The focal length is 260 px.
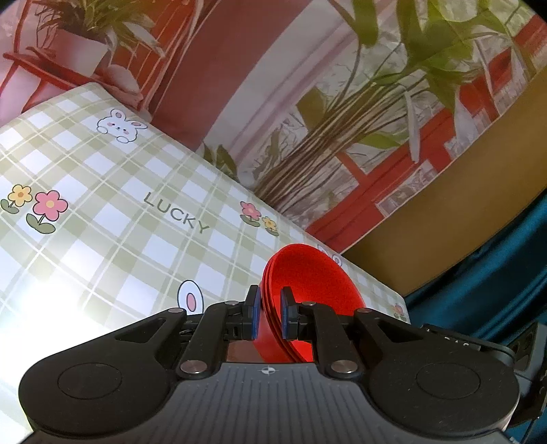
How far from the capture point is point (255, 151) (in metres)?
0.434

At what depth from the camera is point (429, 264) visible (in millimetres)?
592

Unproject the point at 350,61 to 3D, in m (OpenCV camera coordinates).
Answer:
(0.114, -0.239, 0.294)

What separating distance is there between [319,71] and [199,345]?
0.371m

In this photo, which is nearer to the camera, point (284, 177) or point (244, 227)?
point (244, 227)

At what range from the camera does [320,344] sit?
0.070 metres

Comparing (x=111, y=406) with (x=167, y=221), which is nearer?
(x=111, y=406)

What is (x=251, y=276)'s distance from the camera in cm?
31.4

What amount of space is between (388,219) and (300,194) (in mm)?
209

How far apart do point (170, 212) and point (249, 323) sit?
0.741 feet

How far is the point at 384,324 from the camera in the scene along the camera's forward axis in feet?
0.266

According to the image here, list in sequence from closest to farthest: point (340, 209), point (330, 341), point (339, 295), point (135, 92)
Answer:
point (330, 341) < point (339, 295) < point (135, 92) < point (340, 209)

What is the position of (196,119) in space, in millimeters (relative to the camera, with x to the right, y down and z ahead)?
(-128, -190, 399)

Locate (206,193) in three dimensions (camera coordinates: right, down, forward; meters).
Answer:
(-0.091, -0.052, 0.355)

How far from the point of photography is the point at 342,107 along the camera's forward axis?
0.350 m

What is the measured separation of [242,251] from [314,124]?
227 mm

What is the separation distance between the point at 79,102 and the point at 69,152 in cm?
12.7

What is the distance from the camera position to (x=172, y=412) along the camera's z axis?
0.041 metres

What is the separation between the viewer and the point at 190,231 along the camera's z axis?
29.2cm

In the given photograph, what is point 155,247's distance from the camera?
0.806 ft

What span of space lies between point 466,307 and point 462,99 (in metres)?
0.538

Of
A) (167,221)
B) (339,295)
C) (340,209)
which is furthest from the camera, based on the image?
(340,209)

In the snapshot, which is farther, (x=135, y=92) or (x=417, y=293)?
(x=417, y=293)
